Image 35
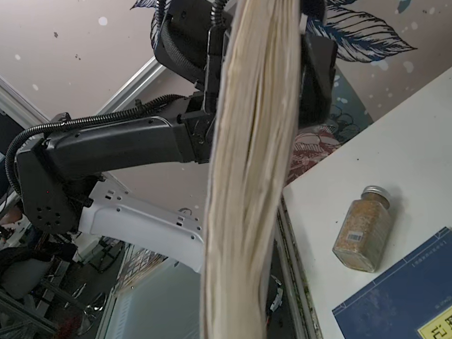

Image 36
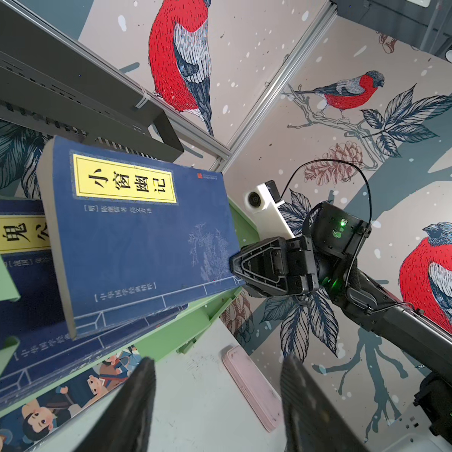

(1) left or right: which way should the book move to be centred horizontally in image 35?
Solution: left
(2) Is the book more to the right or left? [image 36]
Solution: left
